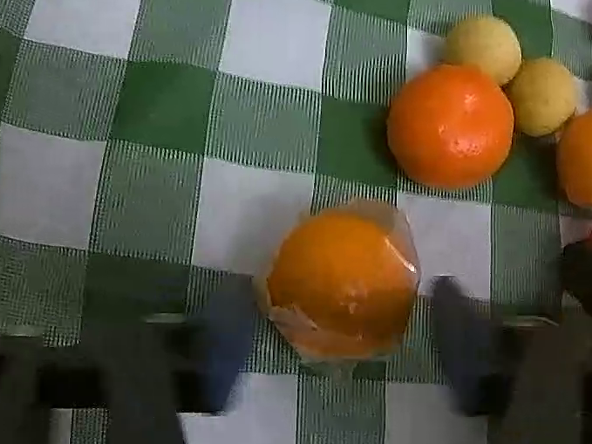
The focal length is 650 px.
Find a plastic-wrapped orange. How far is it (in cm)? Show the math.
Pixel: (343, 294)
Opposite edges: (320, 212), (359, 362)
Size in the image = √((359 - 320)² + (362 - 212)²) = 155 px
True size ≈ 3.8 cm
Distance = focal length × true size / size in the image = 650 × 3.8 / 155 = 15.9 cm
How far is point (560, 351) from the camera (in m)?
0.09
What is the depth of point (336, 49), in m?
0.21
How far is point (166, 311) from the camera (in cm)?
16.5
